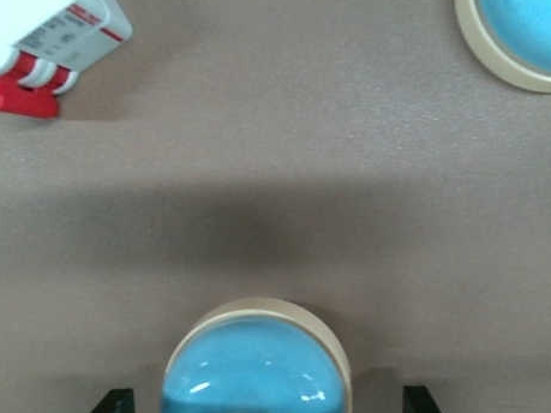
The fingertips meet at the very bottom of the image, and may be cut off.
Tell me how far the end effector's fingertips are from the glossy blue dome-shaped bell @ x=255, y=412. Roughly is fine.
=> Approx. 3 cm
